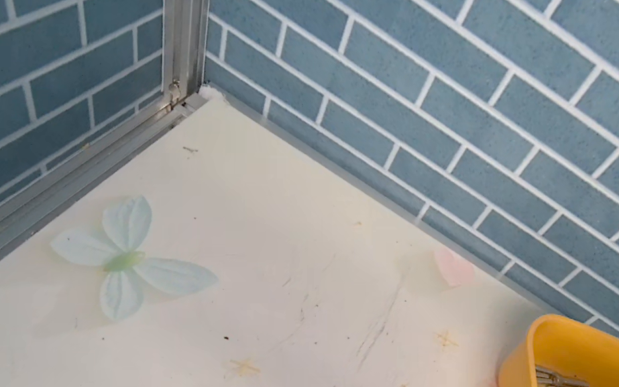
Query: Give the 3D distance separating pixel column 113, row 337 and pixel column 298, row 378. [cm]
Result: Around 13.6 centimetres.
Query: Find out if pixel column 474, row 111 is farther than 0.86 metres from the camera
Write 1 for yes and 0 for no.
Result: 0
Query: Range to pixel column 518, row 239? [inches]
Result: Around 19.4 inches.
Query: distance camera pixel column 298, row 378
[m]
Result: Around 0.350 metres.
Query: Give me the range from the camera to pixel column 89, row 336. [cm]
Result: Around 33.6 centimetres.
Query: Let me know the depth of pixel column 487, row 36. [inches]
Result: Around 16.8 inches.
